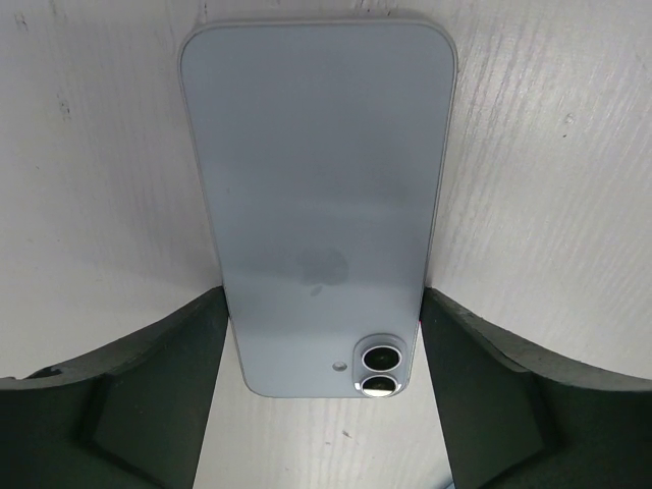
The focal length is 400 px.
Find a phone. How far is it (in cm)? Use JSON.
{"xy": [318, 119], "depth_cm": 10.9}
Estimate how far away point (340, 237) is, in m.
0.132
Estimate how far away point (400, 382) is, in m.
0.171
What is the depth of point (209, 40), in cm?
9.9
